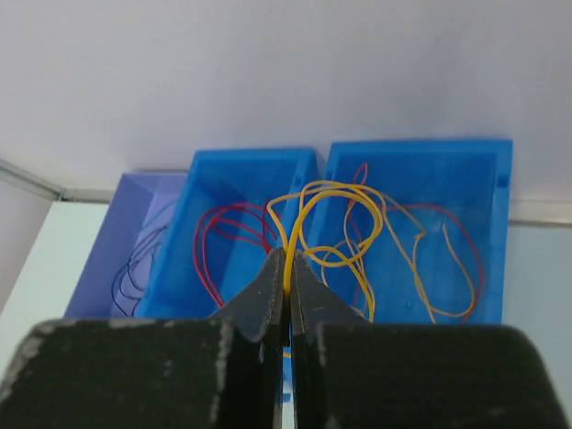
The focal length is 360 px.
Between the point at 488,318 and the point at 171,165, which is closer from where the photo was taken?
the point at 488,318

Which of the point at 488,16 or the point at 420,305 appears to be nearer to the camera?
the point at 488,16

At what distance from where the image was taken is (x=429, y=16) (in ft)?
0.66

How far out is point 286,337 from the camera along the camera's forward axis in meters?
0.09

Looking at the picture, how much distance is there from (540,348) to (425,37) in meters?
0.28

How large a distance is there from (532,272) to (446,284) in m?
0.08

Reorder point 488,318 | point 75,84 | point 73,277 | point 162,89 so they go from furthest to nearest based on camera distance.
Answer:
point 73,277
point 75,84
point 162,89
point 488,318

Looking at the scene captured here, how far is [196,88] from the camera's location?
0.31 meters

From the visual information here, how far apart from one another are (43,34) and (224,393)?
1.177ft

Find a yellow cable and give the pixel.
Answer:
[337,208]

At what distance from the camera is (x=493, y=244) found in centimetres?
25.4

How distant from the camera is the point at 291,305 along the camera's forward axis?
3.50 inches

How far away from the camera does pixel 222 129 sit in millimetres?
372

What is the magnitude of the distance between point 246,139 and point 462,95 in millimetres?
210

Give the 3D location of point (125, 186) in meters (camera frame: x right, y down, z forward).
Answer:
(-0.241, -0.043, 0.539)

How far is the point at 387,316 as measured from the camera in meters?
0.36

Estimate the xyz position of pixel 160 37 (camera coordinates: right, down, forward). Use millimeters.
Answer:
(-93, -131, 264)

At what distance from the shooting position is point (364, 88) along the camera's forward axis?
0.27 meters
